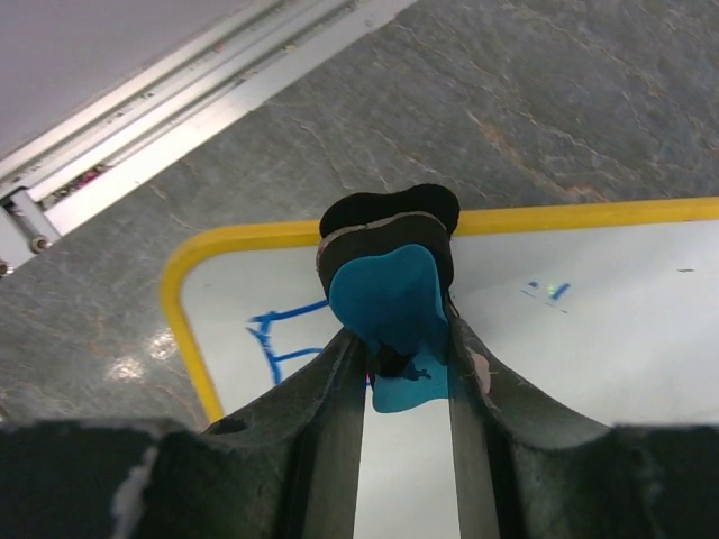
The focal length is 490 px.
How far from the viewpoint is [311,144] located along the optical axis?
337 mm

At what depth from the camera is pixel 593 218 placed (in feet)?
0.487

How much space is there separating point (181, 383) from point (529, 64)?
330 millimetres

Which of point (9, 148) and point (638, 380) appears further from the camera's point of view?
point (9, 148)

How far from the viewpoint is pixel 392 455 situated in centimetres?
21.4

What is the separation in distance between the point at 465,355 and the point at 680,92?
35.7 cm

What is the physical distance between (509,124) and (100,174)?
28.8 centimetres

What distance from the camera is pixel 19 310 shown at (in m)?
0.334

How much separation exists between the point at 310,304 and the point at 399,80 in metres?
0.237

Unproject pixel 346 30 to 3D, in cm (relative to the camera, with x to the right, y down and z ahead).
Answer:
(-0.8, -16.8, 34.4)

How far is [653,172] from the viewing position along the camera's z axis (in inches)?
13.54

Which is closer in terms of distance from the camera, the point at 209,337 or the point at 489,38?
the point at 209,337

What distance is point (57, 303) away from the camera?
13.17 inches

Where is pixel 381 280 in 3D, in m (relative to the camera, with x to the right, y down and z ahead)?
(0.006, 0.003, 0.124)

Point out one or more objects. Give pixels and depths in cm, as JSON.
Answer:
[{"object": "eraser", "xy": [389, 282], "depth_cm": 12.4}, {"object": "whiteboard", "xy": [660, 316], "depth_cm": 16.3}, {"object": "small blue fleck", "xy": [561, 291], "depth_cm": 15.6}]

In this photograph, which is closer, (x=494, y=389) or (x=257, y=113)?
(x=494, y=389)

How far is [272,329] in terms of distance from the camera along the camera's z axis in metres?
0.160

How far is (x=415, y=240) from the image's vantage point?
0.401 ft
